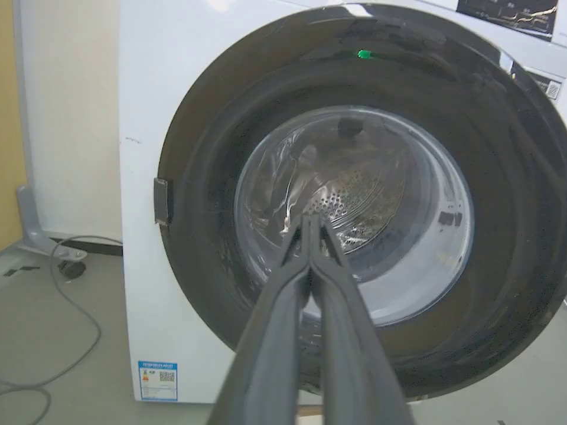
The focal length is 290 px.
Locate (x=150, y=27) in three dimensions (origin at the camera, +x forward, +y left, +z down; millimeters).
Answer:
(345, 156, -217)

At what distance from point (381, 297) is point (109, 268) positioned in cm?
89.1

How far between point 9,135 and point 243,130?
0.835 metres

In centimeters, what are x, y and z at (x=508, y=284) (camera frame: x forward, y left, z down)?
(31.6, -26.9, 8.8)

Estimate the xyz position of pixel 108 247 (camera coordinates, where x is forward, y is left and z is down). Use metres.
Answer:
(1.040, 0.589, 0.119)

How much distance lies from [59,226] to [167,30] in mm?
936

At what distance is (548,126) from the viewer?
0.755 ft

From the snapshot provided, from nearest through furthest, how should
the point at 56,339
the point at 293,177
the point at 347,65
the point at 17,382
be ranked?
the point at 347,65 → the point at 293,177 → the point at 17,382 → the point at 56,339

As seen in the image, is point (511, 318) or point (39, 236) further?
point (39, 236)

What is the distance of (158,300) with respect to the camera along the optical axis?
48.8 cm

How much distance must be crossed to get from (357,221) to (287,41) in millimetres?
304

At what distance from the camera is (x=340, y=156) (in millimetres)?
437

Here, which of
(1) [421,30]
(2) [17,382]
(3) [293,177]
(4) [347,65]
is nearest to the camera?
(1) [421,30]

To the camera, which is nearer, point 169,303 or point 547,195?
point 547,195

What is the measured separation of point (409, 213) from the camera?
46.6 centimetres

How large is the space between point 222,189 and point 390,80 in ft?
0.830

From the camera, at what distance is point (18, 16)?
0.770 metres

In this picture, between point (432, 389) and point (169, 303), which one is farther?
point (169, 303)

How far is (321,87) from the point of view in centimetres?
33.2

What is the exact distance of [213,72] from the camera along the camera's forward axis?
12.86 inches

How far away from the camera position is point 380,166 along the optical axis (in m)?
0.444

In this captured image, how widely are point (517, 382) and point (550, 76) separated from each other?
81.6cm

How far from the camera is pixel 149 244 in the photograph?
447 mm
